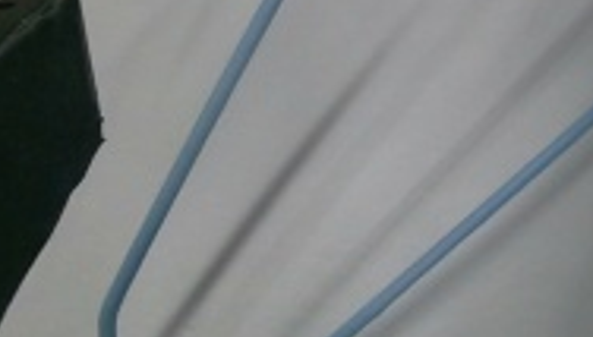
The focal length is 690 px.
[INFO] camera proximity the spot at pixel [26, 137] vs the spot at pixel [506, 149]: The spot at pixel [26, 137].
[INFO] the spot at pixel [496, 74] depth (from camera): 0.239m.
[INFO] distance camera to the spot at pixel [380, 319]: 0.214m.
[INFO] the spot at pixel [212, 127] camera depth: 0.232m.
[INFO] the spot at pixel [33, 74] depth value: 0.083m.
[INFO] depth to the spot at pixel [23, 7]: 0.087m.
